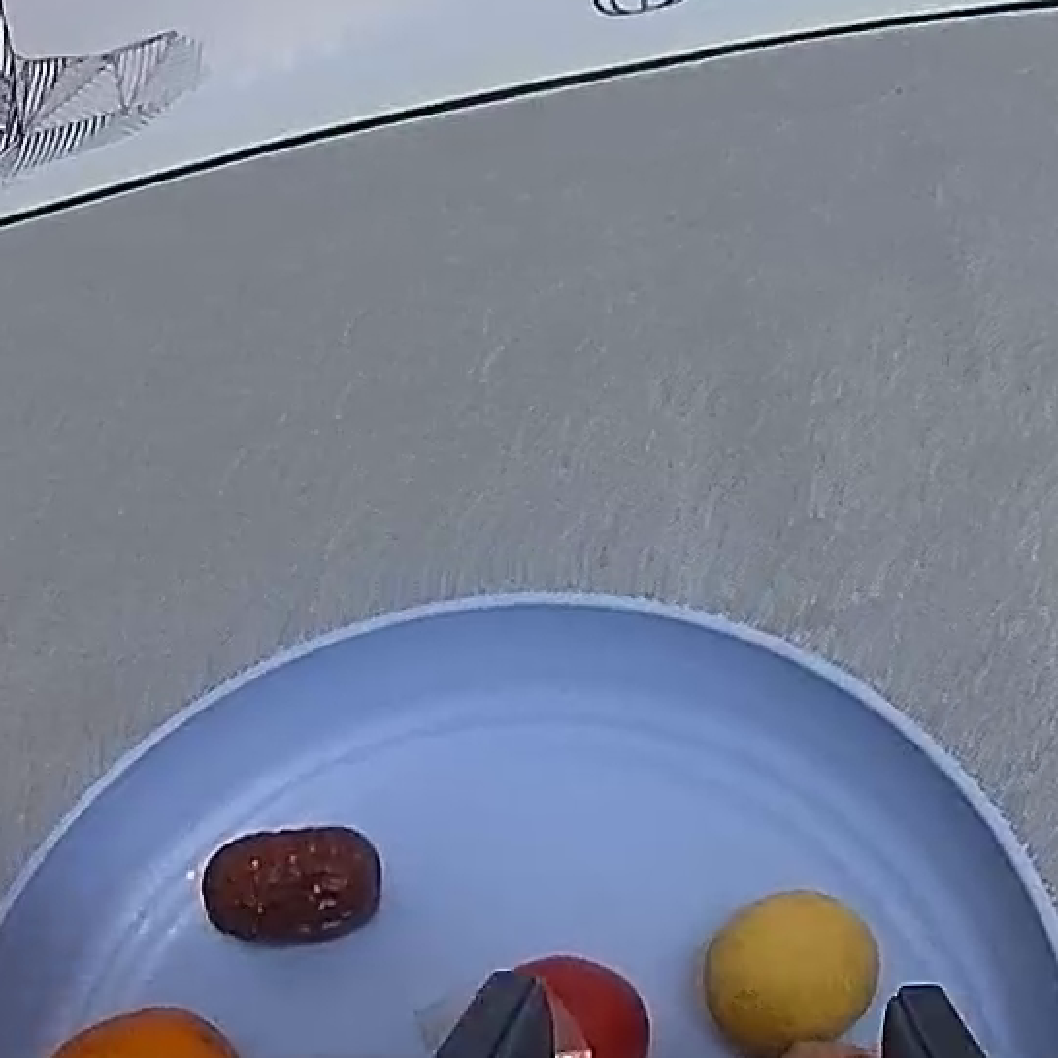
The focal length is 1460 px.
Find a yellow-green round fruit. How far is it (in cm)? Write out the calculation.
Position in the image: (791, 971)
Opposite edges: (707, 1000), (874, 942)
Size in pixels = √((874 - 707)² + (1000 - 942)²) = 177 px
Actual size ≈ 2.8 cm
Depth = focal length × actual size / size in pixels = 1460 × 2.8 / 177 = 23.1 cm
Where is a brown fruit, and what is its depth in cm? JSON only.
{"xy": [296, 884], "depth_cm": 24.9}
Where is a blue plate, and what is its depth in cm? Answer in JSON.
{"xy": [587, 779], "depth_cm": 26.2}
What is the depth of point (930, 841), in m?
0.233
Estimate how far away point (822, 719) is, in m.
0.245
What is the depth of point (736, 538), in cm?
29.6
